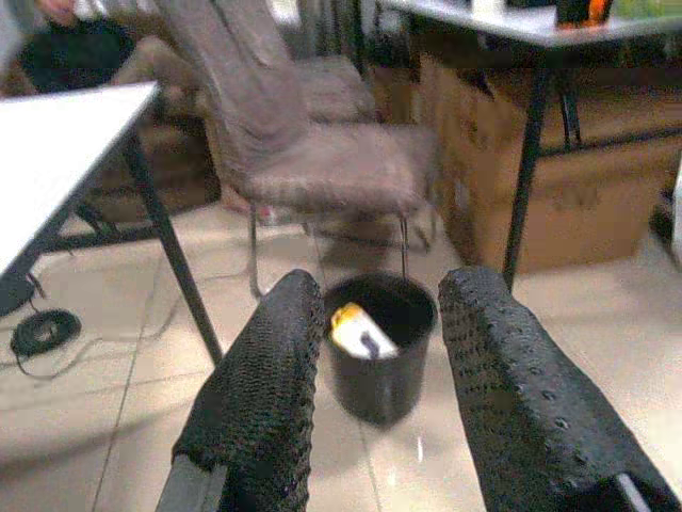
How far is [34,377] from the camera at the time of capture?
3.761 feet

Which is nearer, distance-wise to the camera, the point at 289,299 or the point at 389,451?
the point at 289,299

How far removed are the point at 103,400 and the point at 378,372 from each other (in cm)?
71.6

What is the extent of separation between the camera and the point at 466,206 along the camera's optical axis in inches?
50.55

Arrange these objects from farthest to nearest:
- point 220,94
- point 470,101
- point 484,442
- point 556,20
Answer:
point 470,101, point 220,94, point 556,20, point 484,442

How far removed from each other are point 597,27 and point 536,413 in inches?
34.96

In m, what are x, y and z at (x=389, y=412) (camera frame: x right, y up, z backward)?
(0.098, -0.342, -0.950)

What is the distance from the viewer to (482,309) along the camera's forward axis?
77mm

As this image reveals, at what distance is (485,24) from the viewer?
0.890 metres

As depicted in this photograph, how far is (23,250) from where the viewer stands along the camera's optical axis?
36.7cm

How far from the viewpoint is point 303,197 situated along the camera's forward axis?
3.313ft

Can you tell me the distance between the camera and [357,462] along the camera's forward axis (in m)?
0.916

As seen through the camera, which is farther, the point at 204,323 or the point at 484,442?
the point at 204,323

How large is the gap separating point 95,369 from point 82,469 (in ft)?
0.912

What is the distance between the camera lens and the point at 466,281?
8.9 cm

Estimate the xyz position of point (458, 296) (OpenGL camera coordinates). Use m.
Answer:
(0.023, -0.008, -0.087)

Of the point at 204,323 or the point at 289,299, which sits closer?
the point at 289,299

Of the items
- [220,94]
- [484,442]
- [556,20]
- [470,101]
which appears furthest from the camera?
[470,101]

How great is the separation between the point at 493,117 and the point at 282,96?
1.799 ft

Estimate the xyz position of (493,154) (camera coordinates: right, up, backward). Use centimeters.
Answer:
(36.8, 25.1, -107.2)

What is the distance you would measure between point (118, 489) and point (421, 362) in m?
0.687

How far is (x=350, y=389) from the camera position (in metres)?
0.928

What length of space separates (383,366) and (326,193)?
40.1 cm
